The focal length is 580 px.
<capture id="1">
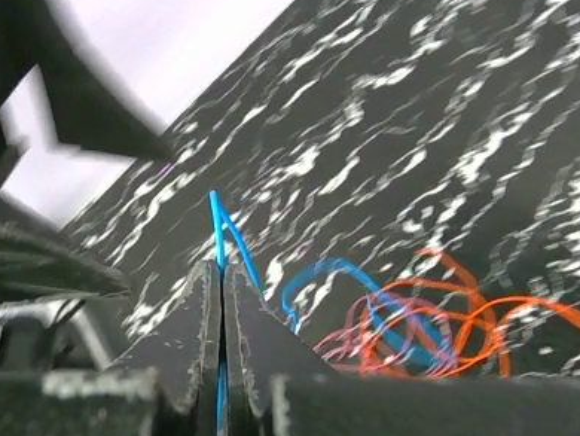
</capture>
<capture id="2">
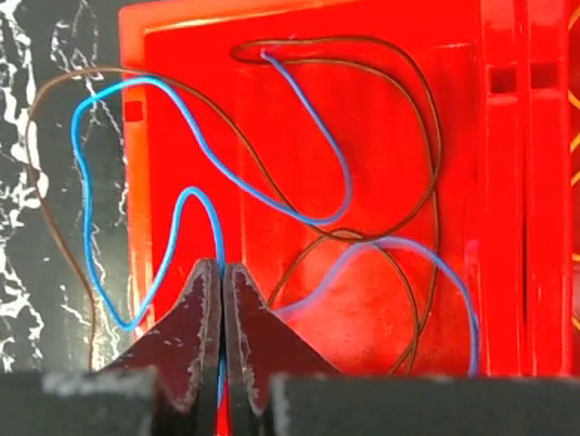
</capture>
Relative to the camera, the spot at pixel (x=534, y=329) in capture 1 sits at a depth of 49.8 centimeters.
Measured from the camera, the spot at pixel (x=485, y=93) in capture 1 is 62.7 centimeters away.
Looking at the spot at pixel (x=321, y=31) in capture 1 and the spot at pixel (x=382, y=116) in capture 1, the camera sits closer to the spot at pixel (x=382, y=116) in capture 1.
